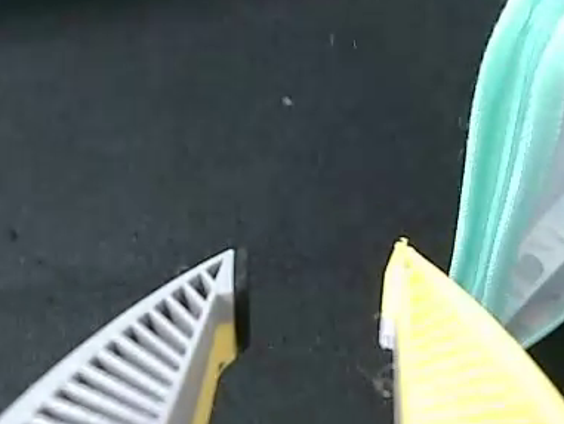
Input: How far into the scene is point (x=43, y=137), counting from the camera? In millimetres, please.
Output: 400
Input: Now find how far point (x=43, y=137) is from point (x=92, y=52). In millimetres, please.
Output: 68
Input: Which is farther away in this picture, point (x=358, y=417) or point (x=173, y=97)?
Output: point (x=173, y=97)
